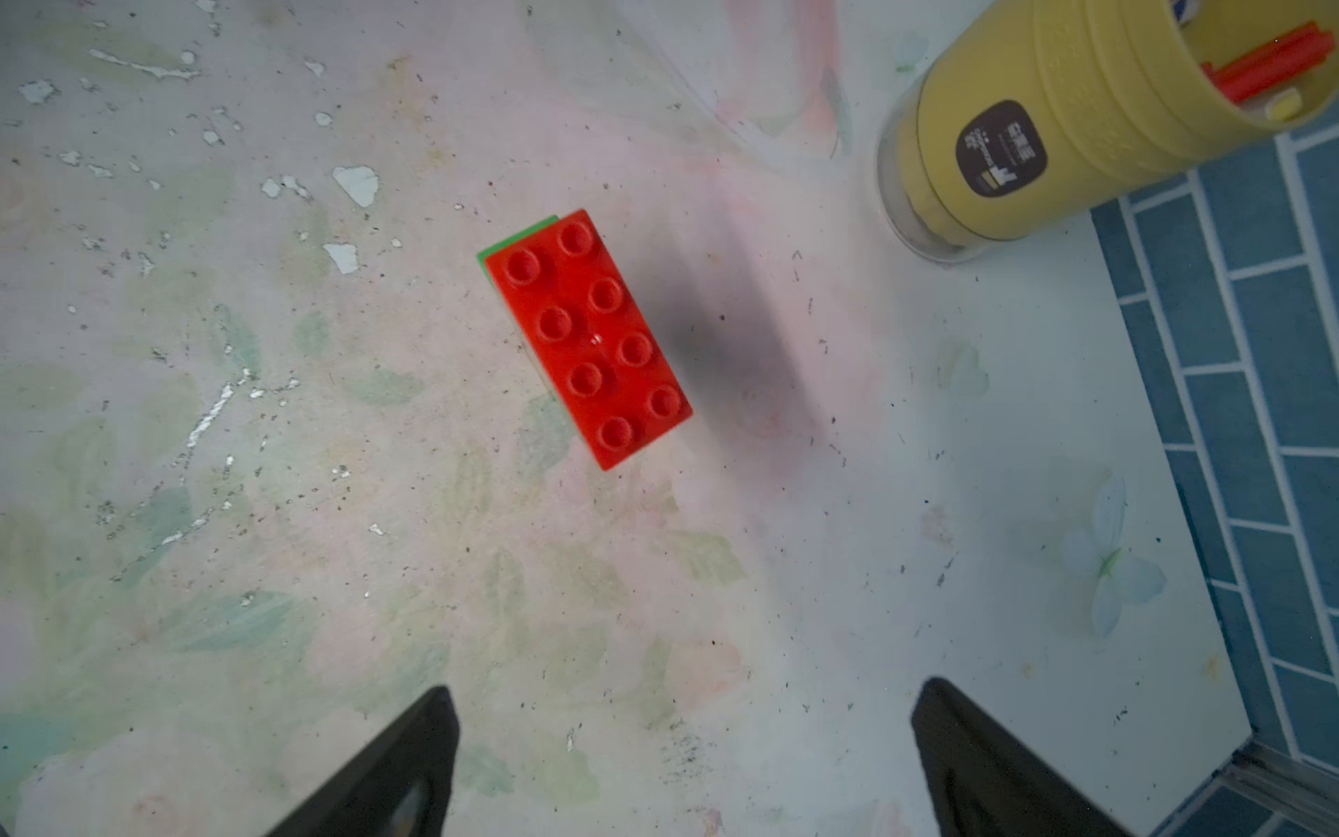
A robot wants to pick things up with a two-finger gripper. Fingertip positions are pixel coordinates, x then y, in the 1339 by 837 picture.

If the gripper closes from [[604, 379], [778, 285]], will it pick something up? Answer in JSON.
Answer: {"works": false, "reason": "finger_hits_object"}

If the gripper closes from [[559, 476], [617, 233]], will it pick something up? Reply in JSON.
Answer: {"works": true}

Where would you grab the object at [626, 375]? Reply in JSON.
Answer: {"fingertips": [[511, 393], [652, 310]]}

